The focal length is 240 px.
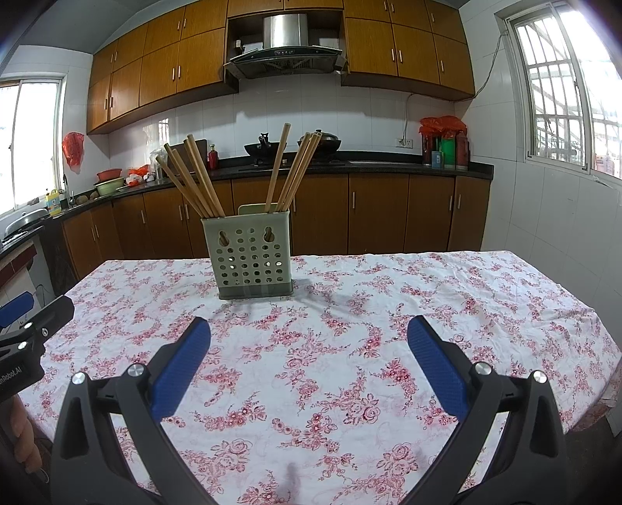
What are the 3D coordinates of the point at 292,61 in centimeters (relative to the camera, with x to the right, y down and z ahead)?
(-12.7, -141.4, 133.3)

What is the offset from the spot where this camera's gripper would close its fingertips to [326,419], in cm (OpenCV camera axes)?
(1.6, 12.4, 6.1)

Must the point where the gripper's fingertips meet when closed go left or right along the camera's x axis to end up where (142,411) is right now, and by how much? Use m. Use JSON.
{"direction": "left", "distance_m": 0.050}

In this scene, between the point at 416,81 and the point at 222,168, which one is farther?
the point at 222,168

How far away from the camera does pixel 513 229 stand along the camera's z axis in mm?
1228

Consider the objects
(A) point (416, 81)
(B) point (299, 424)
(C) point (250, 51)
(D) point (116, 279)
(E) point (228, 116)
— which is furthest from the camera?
(E) point (228, 116)

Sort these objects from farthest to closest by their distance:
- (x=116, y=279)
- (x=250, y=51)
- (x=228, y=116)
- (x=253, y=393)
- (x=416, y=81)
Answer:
(x=228, y=116) > (x=416, y=81) > (x=250, y=51) > (x=116, y=279) > (x=253, y=393)

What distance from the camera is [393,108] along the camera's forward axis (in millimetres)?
1741

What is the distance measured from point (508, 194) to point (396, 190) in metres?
0.892

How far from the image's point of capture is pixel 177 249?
1.634 meters

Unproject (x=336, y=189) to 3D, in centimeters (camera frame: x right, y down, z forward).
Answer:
(17.0, -40.8, 148.6)

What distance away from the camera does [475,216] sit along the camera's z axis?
153.7 centimetres

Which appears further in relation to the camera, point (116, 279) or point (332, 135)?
point (332, 135)

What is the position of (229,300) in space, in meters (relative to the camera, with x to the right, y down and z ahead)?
(-0.135, 0.079, 0.386)

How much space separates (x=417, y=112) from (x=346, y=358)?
2.245 m

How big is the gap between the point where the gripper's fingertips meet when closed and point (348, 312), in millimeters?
236

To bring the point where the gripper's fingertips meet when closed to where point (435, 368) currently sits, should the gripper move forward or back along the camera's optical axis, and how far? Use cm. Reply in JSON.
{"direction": "back", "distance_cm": 4.9}

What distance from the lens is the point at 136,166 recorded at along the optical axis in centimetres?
189.8

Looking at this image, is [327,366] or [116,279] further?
[116,279]

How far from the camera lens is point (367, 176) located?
4.768 feet

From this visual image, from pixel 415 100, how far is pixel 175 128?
7.391 feet

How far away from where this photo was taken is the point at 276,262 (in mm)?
374

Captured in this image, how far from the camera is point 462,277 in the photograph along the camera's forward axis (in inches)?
16.69

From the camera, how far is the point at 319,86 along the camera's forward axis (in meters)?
1.682

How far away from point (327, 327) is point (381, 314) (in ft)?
0.293

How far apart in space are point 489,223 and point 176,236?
2443 millimetres

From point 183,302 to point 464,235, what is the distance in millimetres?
1908
